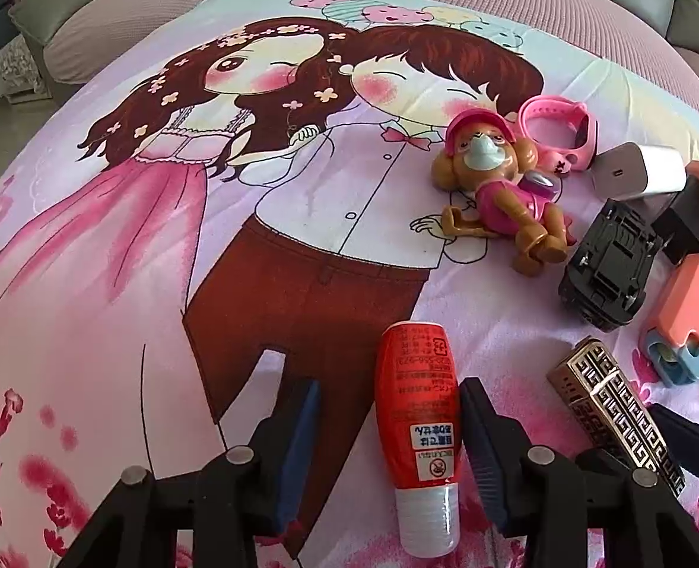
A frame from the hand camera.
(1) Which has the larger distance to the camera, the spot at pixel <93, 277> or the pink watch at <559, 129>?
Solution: The pink watch at <559, 129>, I'd say.
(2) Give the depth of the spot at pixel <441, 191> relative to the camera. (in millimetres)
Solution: 161 millimetres or so.
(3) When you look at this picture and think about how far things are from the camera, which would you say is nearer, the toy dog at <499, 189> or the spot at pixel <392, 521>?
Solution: I'd say the spot at pixel <392, 521>.
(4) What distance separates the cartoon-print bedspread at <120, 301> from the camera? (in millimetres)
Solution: 134 millimetres from the camera.
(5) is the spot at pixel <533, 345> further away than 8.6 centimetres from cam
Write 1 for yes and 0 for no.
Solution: 1
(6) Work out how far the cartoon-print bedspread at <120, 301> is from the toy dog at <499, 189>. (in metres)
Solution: The distance is about 0.163 metres.
